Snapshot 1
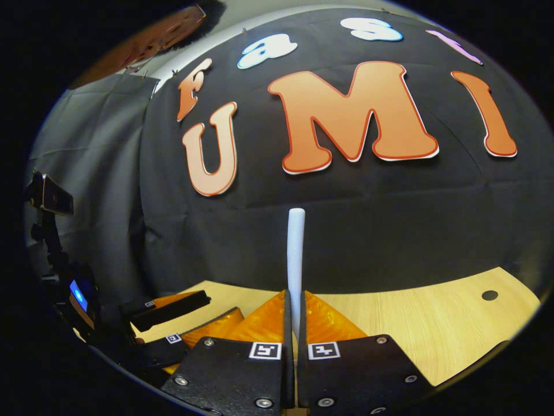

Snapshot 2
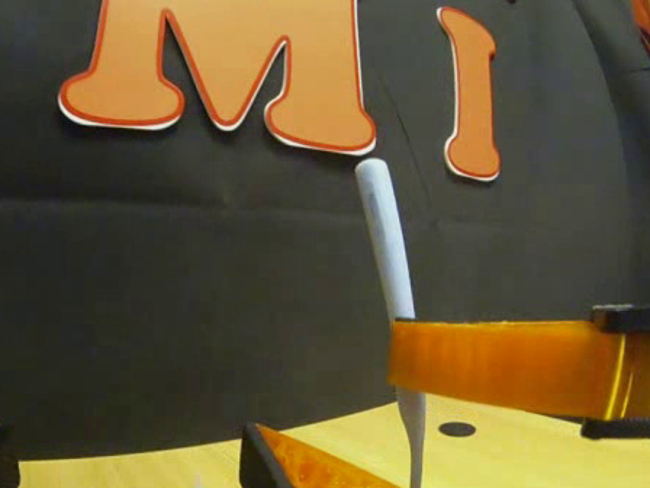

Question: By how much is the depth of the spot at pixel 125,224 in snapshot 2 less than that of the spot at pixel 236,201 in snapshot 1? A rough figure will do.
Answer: 12 cm.

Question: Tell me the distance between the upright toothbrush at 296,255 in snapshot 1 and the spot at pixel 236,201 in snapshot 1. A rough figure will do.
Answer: About 43 cm.

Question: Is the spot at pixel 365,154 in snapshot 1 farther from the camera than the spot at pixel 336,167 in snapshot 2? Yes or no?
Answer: No.

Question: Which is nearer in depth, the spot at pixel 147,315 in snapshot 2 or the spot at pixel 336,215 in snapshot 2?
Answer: The spot at pixel 147,315 in snapshot 2.

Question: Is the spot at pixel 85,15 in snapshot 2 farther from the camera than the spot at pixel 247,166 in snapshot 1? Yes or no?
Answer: No.

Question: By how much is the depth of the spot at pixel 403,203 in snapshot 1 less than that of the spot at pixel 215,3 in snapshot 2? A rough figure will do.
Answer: 12 cm.

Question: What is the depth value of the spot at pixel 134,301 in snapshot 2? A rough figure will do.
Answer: About 43 cm.

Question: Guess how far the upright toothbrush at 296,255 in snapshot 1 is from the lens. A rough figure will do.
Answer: About 13 cm.

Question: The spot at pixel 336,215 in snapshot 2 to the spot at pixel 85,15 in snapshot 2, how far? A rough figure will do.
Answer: About 38 cm.

